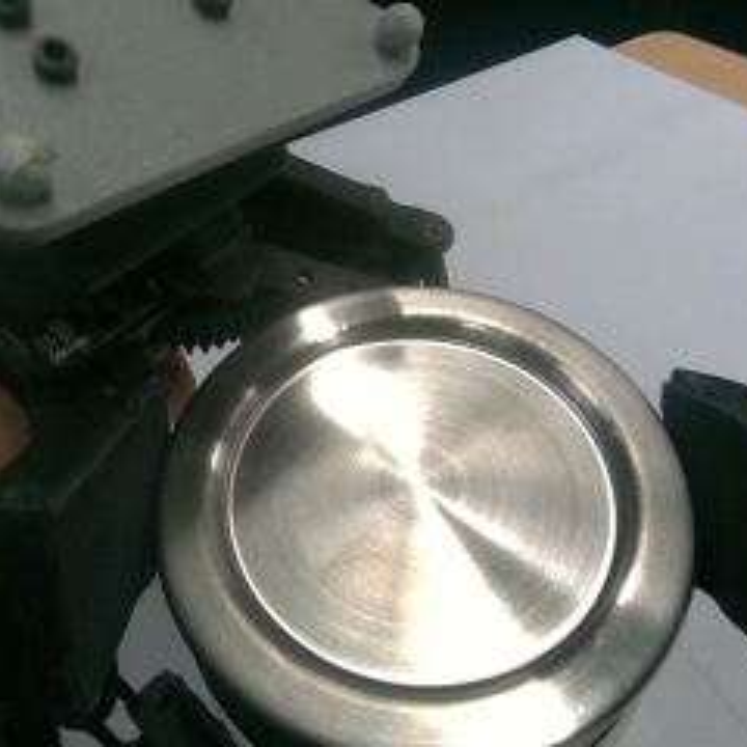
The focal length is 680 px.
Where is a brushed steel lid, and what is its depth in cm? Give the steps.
Position in the image: (424, 527)
Endpoints: (160, 516), (689, 516)
Apparent size = 689 - 160 = 529 px
Physical size ≈ 6.4 cm
Depth = focal length * physical size / apparent size = 680 * 6.4 / 529 = 8.2 cm
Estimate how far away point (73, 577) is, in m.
0.067
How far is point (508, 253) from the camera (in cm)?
37.7
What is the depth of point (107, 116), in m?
0.069
